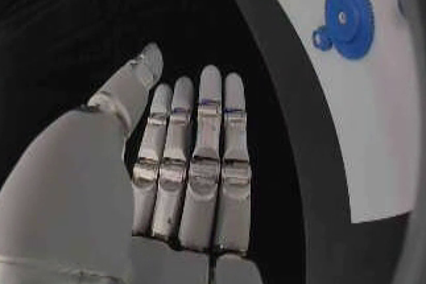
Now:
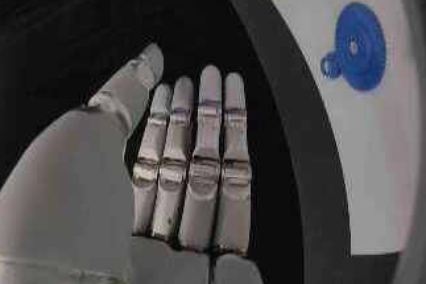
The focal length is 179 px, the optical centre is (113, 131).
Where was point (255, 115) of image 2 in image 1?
[254, 106]
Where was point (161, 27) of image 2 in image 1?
[159, 16]
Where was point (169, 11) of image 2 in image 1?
[167, 0]
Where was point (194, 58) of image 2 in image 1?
[193, 46]
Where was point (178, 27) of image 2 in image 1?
[176, 15]
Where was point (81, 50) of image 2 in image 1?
[80, 42]
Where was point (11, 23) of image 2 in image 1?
[9, 18]
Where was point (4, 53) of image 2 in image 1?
[3, 49]
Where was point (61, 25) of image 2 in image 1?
[59, 18]
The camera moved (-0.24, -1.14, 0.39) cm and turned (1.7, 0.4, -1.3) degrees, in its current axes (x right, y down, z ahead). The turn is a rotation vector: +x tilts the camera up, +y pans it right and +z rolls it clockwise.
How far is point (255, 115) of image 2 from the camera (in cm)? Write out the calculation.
Same point in image 1: (254, 106)
Lens distortion: too large to triangulate
Depth by eye ≈ 44.6 cm
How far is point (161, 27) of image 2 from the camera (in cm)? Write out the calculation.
Same point in image 1: (159, 16)
Lens distortion: too large to triangulate
Depth by eye ≈ 67.7 cm
